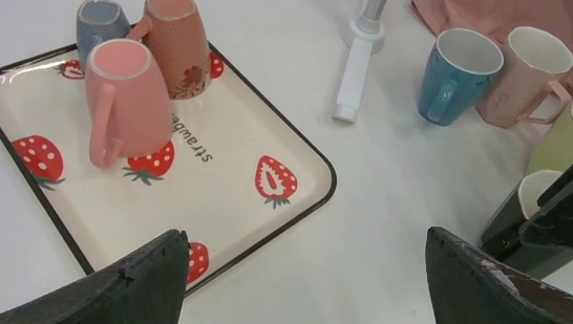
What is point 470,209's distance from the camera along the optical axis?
51.0 centimetres

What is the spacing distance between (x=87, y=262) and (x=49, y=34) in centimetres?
33.9

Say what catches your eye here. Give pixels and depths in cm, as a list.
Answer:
- strawberry-printed tray [289, 217]: 47.2 cm

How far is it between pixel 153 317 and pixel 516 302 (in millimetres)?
85

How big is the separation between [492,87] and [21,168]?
53.9cm

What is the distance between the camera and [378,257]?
45.9cm

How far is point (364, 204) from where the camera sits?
1.628 ft

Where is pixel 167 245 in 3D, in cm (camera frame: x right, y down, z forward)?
(-3.3, 2.4, 12.8)

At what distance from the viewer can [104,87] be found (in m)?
0.424

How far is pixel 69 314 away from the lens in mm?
81

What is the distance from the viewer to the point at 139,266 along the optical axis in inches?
4.25

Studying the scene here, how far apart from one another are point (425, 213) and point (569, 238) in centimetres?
22.3

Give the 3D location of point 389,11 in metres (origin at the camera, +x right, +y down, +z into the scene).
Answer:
(0.167, -0.242, 0.729)

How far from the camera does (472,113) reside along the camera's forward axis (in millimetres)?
607

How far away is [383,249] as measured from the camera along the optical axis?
1.528 ft

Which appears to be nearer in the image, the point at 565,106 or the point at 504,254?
the point at 504,254

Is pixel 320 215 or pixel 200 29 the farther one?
pixel 200 29

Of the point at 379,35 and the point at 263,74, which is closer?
the point at 263,74
